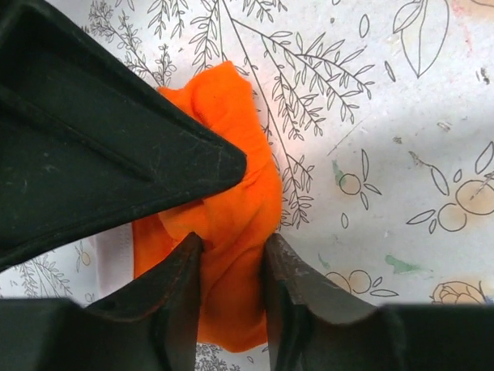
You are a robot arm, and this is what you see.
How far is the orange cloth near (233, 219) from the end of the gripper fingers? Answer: It's 2.4 cm.
